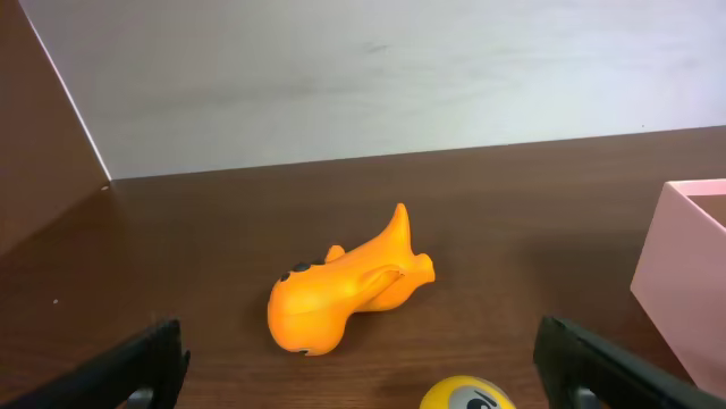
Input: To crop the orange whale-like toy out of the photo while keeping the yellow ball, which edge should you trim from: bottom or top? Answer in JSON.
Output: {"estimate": "top"}
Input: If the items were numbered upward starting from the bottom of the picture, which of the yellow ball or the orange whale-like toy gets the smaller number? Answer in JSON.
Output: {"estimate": "the yellow ball"}
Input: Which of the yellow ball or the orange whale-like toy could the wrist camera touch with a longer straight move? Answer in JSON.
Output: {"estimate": "the orange whale-like toy"}
